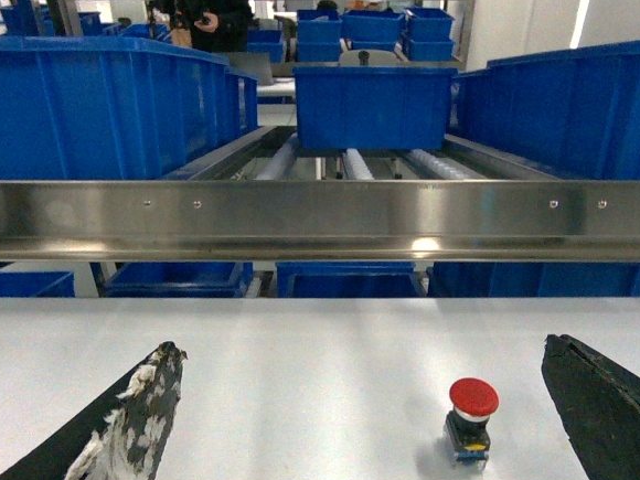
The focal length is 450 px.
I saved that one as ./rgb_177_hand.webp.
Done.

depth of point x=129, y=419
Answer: 76 millimetres.
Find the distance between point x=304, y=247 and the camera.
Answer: 522 millimetres.
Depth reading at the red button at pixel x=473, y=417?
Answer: 338 millimetres.
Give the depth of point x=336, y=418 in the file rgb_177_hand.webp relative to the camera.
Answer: 416 millimetres.
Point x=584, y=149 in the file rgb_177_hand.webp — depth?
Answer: 574 millimetres.
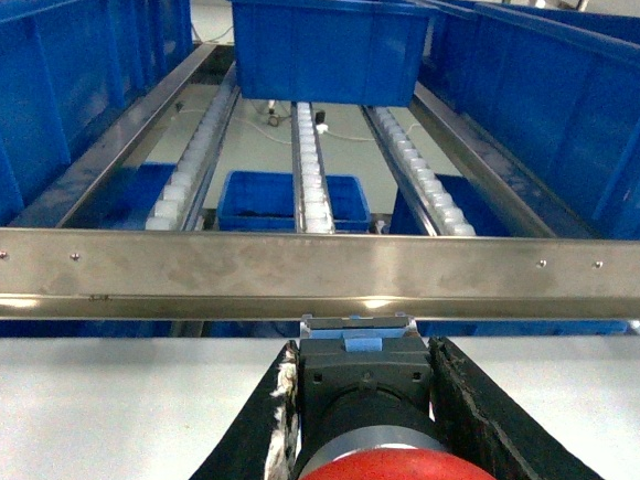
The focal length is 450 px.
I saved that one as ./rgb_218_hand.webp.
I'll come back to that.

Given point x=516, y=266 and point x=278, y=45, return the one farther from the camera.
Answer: Point x=278, y=45.
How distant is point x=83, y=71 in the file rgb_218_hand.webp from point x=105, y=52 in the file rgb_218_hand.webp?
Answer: 78 millimetres.
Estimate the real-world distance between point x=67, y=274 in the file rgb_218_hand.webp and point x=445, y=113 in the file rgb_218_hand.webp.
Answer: 610 millimetres.
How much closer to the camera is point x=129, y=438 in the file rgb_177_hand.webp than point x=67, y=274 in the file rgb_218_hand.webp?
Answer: 289 millimetres.
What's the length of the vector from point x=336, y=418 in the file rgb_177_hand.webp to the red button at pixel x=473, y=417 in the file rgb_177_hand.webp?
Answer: 134 millimetres.
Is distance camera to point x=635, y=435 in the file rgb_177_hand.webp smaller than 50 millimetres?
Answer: No.
